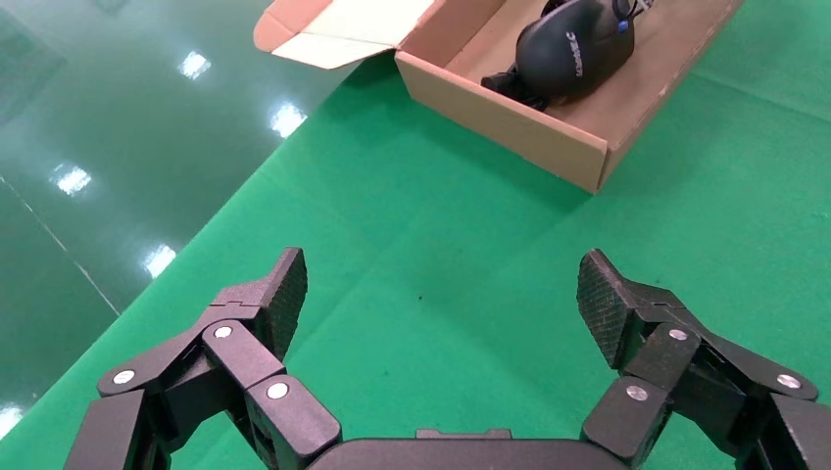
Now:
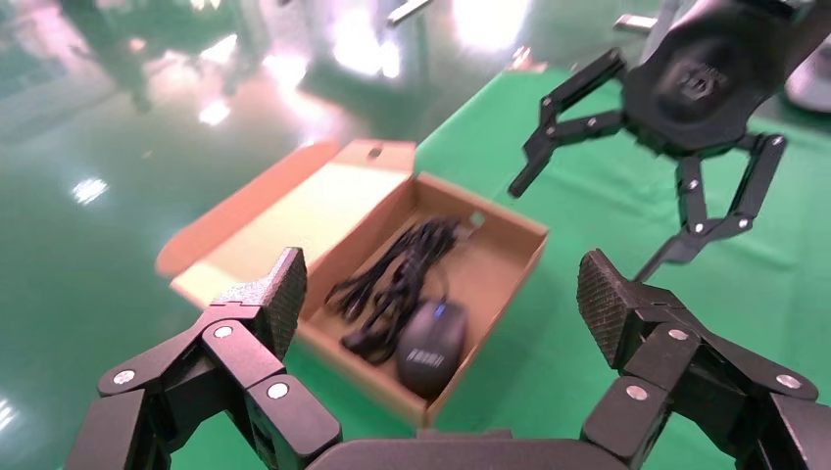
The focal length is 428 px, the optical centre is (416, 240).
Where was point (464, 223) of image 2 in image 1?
out of view
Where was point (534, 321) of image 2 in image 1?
[755, 56]
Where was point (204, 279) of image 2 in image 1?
[309, 45]
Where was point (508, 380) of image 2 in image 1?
[712, 132]
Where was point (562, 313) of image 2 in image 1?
[806, 41]
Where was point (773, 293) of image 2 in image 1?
out of view
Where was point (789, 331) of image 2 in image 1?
out of view
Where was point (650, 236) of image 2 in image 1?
out of view
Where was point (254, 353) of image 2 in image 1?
on the gripper
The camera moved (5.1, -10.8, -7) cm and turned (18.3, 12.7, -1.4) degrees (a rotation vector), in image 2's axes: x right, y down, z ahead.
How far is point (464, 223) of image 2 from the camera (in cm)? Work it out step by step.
In image 1: out of view, so can't triangulate
Estimated depth ≈ 54.3 cm
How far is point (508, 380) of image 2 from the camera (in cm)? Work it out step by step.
In image 1: (712, 132)
Lens distortion: small
Without the rotation = (712, 132) rotated by (-18.3, -12.7, 1.4) degrees = (584, 281)
Parallax in y = 281 − 380 = -99 px
Pixels from centre = 281 − 240 = 41 px
Depth = (focal length × move down − pixels from centre × move ahead) / parallax = (428 × (-10.8) − 41 × (-7)) / (-99) = (-4622.4 − (-287)) / (-99) = -4335.4 / (-99) = 43.8 cm
